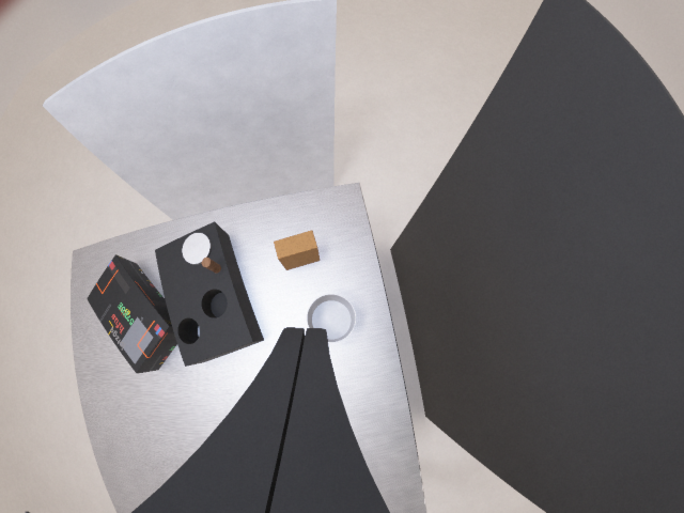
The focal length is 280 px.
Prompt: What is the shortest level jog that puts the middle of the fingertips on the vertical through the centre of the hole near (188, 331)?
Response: 225 millimetres

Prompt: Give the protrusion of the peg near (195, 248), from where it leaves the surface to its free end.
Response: 7 millimetres

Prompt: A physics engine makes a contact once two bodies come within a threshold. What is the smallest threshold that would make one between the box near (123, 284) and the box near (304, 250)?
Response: 219 millimetres

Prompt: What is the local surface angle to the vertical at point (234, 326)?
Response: 90°

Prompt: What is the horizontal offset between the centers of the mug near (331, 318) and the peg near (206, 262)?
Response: 201 millimetres

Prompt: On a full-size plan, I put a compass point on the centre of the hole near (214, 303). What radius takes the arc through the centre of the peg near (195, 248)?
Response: 98 millimetres

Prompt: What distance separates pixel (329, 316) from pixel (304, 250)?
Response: 131 millimetres

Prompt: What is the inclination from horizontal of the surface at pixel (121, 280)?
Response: 0°

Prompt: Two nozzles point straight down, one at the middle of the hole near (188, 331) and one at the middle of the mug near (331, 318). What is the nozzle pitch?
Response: 233 millimetres

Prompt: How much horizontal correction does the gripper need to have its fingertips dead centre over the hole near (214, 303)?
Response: 183 millimetres

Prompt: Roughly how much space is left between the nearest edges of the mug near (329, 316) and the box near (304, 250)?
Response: 71 millimetres

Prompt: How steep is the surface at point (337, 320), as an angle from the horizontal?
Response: 0°

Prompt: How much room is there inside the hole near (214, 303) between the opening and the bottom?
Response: 38 millimetres

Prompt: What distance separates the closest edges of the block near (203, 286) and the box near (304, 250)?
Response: 83 millimetres

